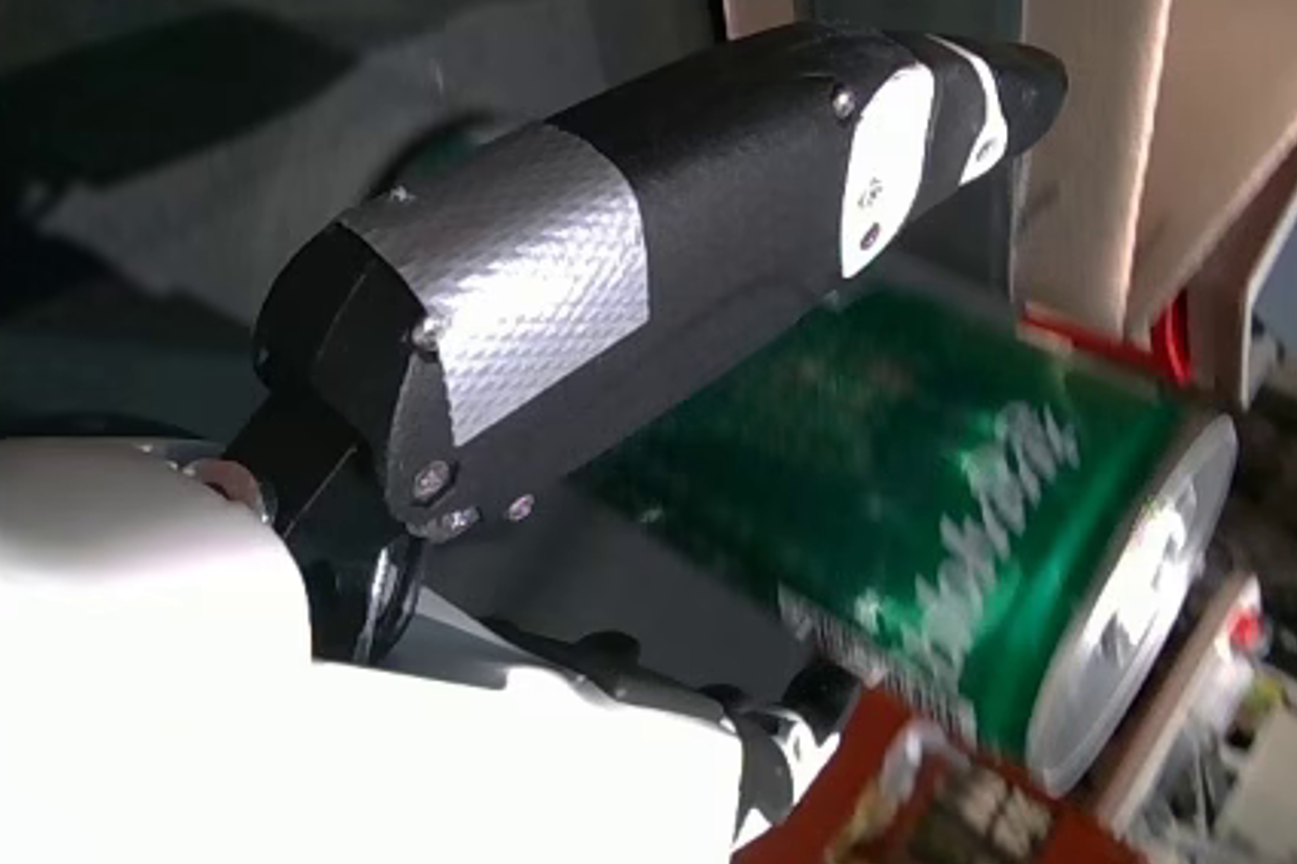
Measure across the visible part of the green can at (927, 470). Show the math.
Real size ≈ 5.1 cm
Edge pixels: (823, 648), (1012, 327)
Size in the image = √((1012 - 823)² + (648 - 327)²) = 373 px
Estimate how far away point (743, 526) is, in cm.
16.6
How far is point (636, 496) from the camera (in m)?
0.183
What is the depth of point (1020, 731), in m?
0.141
